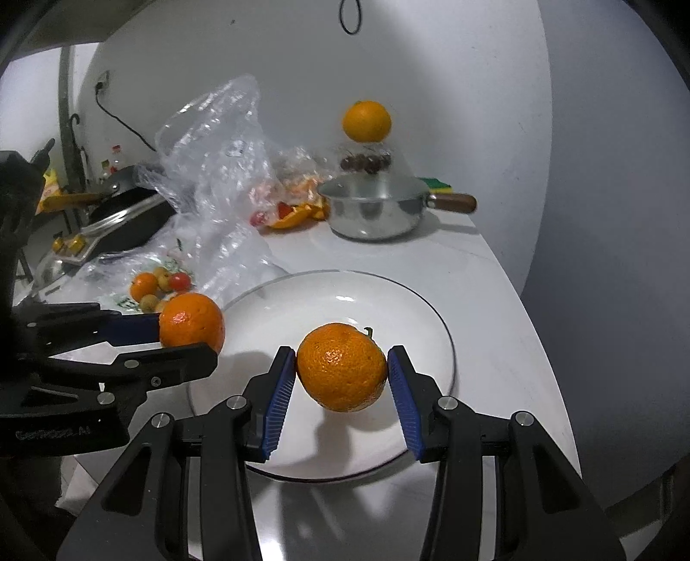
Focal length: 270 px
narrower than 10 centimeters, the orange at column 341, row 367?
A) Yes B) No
A
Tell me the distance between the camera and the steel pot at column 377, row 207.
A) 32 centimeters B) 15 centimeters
A
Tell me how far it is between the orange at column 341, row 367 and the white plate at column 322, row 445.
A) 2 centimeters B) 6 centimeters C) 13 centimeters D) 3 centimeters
B
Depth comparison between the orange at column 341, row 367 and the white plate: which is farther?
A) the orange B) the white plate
B
